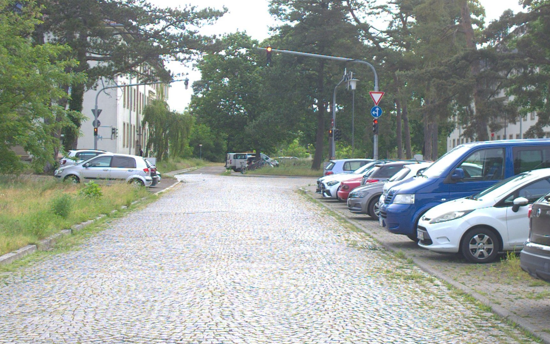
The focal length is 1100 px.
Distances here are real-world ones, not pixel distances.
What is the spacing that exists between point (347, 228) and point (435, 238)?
7.12m

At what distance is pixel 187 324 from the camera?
9.75 metres

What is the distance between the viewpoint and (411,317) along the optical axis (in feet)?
35.7

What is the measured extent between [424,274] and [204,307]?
5383 mm

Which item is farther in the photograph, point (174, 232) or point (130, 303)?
point (174, 232)

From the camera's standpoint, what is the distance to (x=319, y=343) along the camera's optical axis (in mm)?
9019

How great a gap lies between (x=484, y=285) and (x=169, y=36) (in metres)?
53.1

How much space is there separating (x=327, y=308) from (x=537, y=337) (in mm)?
2101

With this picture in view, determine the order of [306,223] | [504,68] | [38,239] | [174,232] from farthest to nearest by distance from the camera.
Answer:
[504,68]
[306,223]
[174,232]
[38,239]

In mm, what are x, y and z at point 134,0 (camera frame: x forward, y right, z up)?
(63699, -8197, 9878)

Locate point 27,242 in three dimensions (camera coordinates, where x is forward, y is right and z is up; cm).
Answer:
(1744, -394, -112)

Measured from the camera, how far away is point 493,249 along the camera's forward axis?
1697 centimetres

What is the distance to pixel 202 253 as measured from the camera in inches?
669

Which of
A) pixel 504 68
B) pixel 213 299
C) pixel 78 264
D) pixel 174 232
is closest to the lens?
pixel 213 299

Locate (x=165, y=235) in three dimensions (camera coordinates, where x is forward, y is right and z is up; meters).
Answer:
(20.75, -2.07, -1.19)

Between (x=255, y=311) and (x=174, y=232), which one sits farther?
(x=174, y=232)

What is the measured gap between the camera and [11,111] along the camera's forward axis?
40.2 m

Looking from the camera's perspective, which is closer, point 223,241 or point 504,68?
point 223,241

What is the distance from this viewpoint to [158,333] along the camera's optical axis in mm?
9325

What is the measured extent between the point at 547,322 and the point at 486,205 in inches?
244

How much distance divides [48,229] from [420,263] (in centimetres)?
653

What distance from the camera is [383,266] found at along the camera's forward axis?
54.0 feet

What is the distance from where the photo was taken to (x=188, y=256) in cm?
1661
